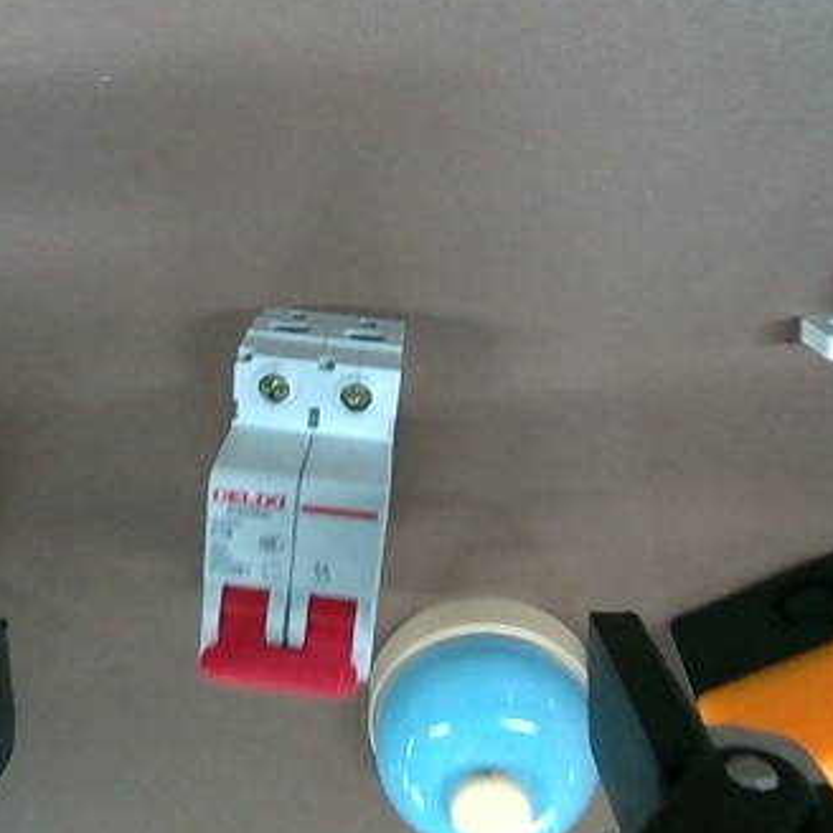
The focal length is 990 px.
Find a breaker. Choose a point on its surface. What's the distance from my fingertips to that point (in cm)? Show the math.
Where the fingertips would meet: pixel (299, 633), depth ≈ 16.4 cm
Breaker: pixel (298, 499), depth ≈ 19.4 cm
Ahead = object depth − fingertip depth = 19.4 − 16.4 = 3.0 cm
Right of the fingertips ≈ -0.2 cm
Down from the fingertips ≈ -1.6 cm
Distance = √(ahead² + right² + down²) = √(3.0² + (-0.2)² + (-1.6)²) = 3.4 cm
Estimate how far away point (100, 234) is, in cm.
24.9
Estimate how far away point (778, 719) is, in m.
0.22
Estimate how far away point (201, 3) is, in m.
0.23
